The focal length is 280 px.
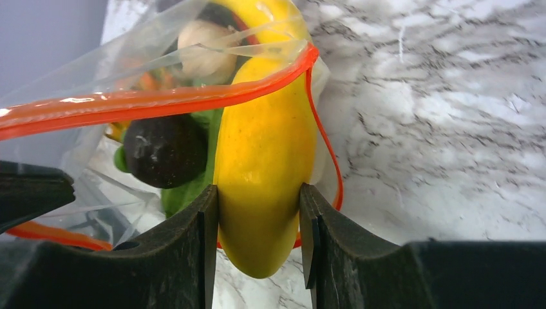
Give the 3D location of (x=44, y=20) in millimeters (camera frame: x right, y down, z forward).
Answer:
(-397, -234, 474)

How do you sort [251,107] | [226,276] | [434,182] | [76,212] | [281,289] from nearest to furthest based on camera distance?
[251,107], [434,182], [281,289], [226,276], [76,212]

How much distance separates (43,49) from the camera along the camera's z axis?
48.6cm

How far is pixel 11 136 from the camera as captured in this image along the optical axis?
3.78 inches

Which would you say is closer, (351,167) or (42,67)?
(351,167)

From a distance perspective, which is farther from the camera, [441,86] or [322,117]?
[322,117]

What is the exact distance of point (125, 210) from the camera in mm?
430

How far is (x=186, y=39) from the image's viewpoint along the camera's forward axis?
7.98 inches

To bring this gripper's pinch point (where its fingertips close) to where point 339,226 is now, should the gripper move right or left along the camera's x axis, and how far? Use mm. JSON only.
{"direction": "right", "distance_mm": 27}

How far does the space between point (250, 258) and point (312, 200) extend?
0.155 ft

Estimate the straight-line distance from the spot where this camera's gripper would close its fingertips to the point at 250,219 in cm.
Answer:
2.1

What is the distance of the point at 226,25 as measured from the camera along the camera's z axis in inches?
7.55

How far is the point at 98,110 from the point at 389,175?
0.584 ft

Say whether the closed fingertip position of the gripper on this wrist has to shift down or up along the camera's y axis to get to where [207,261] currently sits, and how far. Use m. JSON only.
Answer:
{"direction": "down", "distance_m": 0.024}

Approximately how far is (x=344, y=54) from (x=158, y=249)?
204 millimetres

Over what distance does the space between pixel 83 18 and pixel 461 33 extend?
607 millimetres

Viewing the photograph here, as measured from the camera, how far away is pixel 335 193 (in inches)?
8.74

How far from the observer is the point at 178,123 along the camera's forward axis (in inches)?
8.26

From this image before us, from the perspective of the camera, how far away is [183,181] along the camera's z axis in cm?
22.4

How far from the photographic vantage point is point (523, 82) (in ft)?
0.51

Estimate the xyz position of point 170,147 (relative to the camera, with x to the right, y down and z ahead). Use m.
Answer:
(-0.077, -0.007, 0.207)

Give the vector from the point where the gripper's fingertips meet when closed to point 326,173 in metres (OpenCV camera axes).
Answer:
(0.049, -0.004, 0.078)

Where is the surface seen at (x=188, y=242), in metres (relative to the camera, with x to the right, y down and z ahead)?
(-0.027, 0.027, 0.087)

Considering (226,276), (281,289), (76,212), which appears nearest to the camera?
(281,289)

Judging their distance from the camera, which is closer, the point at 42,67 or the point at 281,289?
the point at 281,289

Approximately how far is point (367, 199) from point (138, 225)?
0.34m

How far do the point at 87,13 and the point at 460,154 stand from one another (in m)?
0.63
